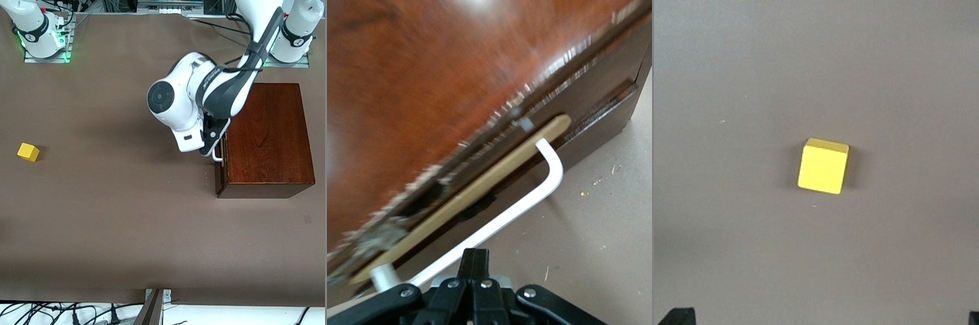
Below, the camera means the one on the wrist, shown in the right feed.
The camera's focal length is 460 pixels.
Prompt: Grasp planning: width of the block seen at (823, 166) in cm?
Response: 5.3

